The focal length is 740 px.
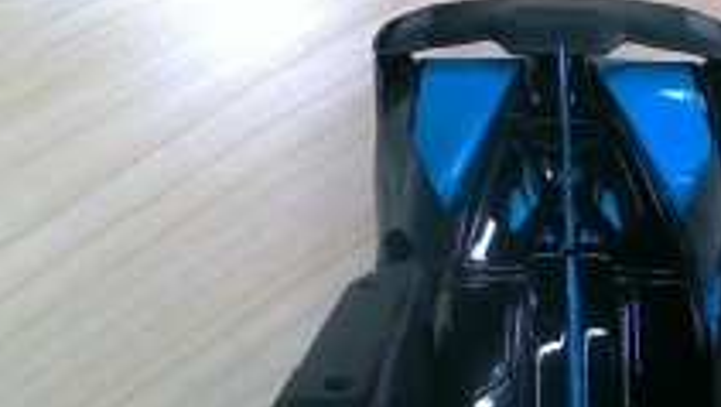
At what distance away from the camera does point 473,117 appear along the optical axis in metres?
0.12

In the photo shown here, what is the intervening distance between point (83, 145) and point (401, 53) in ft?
0.28

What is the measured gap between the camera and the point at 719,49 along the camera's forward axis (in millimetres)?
117

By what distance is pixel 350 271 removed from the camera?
0.15 metres

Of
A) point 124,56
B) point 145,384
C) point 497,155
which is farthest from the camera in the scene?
point 124,56

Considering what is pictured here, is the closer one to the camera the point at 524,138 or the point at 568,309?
the point at 568,309

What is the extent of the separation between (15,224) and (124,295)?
0.105ft

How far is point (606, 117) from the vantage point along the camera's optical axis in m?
0.11

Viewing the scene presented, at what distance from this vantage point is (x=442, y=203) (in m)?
0.11

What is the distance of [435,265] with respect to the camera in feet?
0.33

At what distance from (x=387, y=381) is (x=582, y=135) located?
5.5cm

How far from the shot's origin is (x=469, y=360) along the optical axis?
90mm

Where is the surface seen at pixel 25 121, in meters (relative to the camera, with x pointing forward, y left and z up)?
(0.189, 0.074, 0.018)

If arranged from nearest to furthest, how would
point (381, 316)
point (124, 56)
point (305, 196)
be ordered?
point (381, 316) → point (305, 196) → point (124, 56)

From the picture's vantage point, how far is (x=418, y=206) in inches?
4.28

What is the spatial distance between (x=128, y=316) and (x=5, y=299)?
0.084 ft

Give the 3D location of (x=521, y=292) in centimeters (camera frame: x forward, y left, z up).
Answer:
(9.2, -2.0, -1.1)

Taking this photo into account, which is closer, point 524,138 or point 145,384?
point 524,138

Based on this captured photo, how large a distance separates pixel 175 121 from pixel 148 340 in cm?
5.5

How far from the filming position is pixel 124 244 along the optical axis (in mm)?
164

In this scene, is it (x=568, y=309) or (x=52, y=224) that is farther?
(x=52, y=224)

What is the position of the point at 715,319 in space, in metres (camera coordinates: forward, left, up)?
(0.090, -0.046, -0.015)
